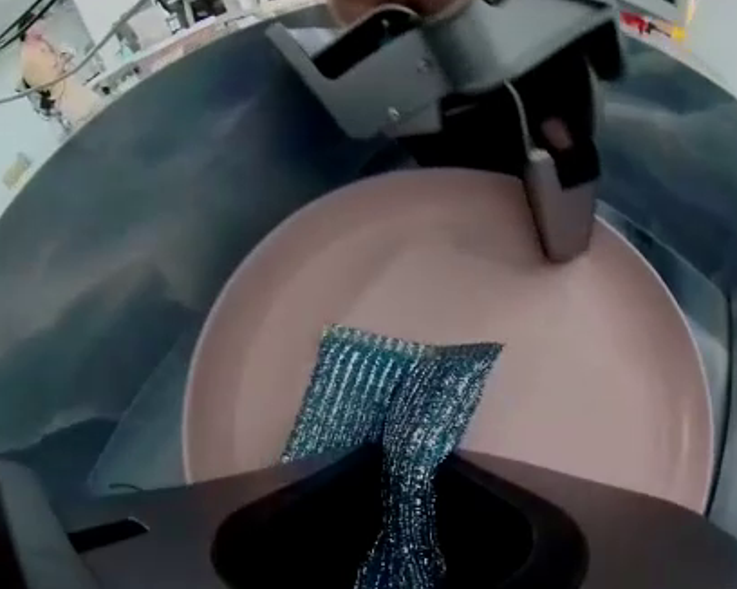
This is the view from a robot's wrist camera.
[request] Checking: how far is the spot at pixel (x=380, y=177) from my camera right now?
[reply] 14.7 cm
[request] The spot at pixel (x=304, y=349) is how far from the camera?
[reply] 14.3 cm
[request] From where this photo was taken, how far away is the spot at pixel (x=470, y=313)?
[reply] 14.5 cm
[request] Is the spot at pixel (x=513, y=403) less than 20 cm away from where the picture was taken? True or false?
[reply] True
